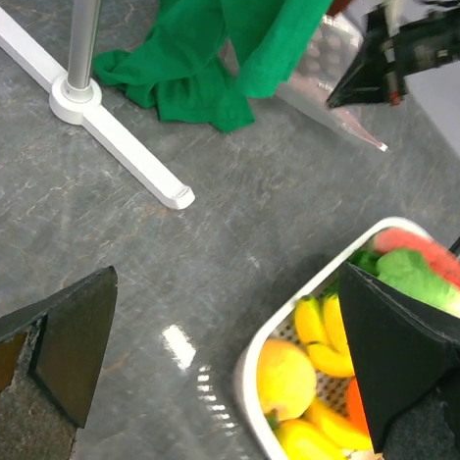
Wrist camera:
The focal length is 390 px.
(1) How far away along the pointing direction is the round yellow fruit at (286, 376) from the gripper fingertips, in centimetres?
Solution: 5 cm
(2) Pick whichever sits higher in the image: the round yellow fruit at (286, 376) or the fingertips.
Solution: The fingertips
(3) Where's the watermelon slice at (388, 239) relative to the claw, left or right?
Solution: Right
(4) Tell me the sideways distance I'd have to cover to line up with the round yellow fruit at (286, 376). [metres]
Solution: Right 0.06 m
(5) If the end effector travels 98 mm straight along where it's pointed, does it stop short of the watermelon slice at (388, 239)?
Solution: Yes
